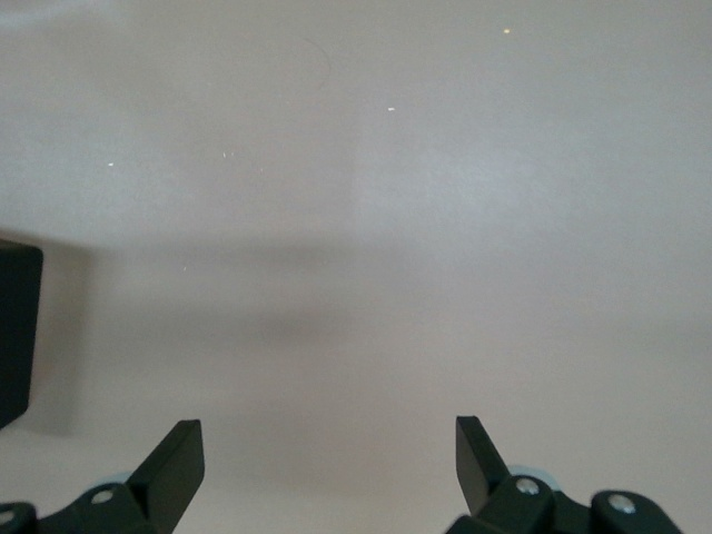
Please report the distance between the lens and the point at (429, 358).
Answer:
Approx. 20 inches.
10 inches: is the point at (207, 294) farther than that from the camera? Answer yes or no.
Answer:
Yes.
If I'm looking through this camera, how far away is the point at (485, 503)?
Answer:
Approx. 4 inches.
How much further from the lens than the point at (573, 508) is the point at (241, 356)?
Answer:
Approx. 17 inches.
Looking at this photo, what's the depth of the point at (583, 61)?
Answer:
Approx. 18 inches.
